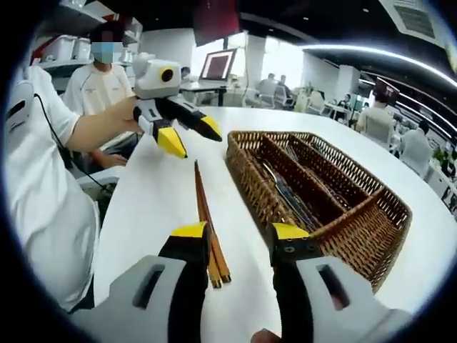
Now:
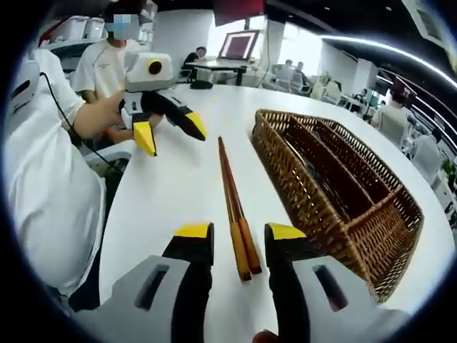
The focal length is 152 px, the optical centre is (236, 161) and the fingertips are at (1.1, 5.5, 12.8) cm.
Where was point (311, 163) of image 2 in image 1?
[284, 178]
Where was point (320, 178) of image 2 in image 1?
[291, 191]
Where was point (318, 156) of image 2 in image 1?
[289, 170]
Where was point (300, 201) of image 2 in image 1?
[267, 215]
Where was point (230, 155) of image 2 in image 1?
[205, 177]
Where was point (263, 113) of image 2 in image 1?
[235, 135]
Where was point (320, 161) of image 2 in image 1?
[291, 175]
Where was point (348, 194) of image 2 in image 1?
[319, 204]
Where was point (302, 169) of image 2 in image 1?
[264, 186]
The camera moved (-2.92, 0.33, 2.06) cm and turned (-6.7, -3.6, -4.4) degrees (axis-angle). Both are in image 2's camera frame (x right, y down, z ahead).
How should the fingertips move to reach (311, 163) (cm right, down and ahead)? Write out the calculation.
In image 1: (284, 178)
Lens distortion: too large to triangulate
Estimated depth ≈ 24.2 cm
Right of the camera ≈ 13.2 cm
Down from the camera ≈ 0.4 cm
Offset = (right, down, depth) - fingertips = (13.2, 0.4, 24.2) - (1.1, 5.5, 12.8) = (12.1, -5.1, 11.4) cm
If I closed now, would that point be between the fingertips? no
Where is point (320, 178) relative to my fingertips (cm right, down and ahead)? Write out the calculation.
In image 1: (291, 191)
Lens distortion: too large to triangulate
Estimated depth ≈ 21.6 cm
Right of the camera ≈ 13.5 cm
Down from the camera ≈ 2.7 cm
Offset = (right, down, depth) - fingertips = (13.5, 2.7, 21.6) - (1.1, 5.5, 12.8) = (12.4, -2.8, 8.8) cm
If I closed now, would that point be between the fingertips? no
